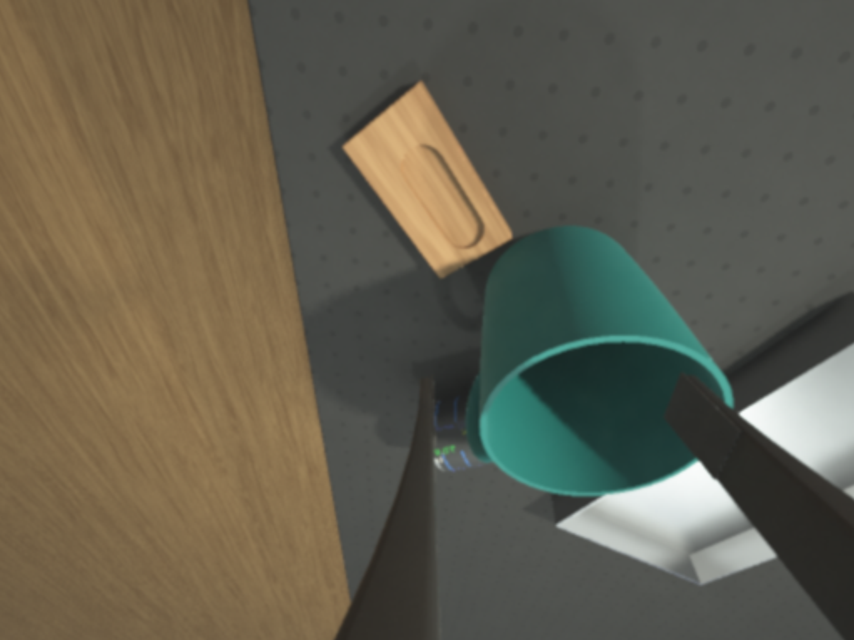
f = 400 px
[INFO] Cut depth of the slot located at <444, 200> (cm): 0.4
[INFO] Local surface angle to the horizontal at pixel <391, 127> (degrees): 0
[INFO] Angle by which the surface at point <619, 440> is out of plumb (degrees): 1
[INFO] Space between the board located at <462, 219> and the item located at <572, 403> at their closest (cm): 0.7
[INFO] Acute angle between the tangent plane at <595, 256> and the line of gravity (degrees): 2
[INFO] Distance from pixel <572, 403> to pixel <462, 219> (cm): 12.8
